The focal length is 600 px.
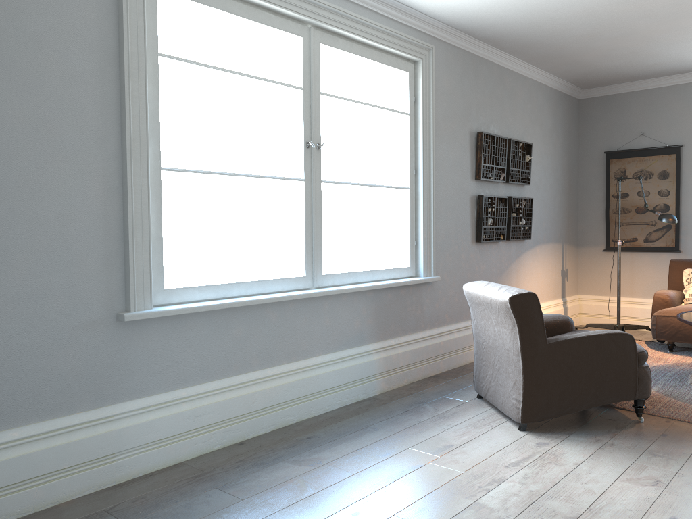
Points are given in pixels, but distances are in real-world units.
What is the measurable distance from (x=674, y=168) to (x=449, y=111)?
120 inches

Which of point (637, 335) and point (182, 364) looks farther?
point (637, 335)

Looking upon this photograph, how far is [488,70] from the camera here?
5.36 meters

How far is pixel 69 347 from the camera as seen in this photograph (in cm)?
260

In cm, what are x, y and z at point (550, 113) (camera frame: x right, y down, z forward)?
(219, -152, 641)

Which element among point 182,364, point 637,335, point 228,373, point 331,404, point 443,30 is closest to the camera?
point 182,364

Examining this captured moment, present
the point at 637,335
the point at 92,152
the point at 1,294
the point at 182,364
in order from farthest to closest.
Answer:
the point at 637,335 > the point at 182,364 > the point at 92,152 > the point at 1,294

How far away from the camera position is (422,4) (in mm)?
4247

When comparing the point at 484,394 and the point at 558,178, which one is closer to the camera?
the point at 484,394

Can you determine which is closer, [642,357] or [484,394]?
[642,357]

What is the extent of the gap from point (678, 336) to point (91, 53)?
5040 mm

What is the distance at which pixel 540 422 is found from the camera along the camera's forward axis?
11.6ft

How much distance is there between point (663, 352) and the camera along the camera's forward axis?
5362mm

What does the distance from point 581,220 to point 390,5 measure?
4.02m

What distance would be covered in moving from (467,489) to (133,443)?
1.54 meters

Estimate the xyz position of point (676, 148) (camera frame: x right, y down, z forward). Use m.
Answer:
(3.49, -1.13, 6.34)

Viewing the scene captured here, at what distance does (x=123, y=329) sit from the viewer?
278cm

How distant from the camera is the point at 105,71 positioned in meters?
2.70

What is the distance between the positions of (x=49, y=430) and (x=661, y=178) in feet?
20.6

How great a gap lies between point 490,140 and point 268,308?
2812 mm

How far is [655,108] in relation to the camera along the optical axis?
255 inches

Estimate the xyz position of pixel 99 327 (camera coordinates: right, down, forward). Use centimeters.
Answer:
(-111, 32, 269)

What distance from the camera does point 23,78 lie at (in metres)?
2.43
